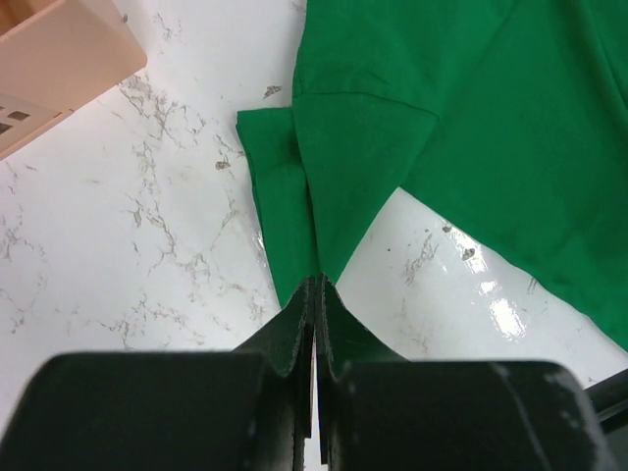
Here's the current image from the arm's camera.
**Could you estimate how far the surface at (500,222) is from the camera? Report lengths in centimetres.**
I'd say 27.7 centimetres.

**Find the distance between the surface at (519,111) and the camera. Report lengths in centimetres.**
About 26.8 centimetres from the camera.

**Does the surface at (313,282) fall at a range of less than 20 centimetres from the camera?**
yes

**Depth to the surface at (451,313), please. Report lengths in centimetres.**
Its depth is about 28.6 centimetres.

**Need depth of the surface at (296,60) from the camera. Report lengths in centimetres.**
I'd estimate 25.2 centimetres.

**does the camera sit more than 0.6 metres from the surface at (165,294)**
no

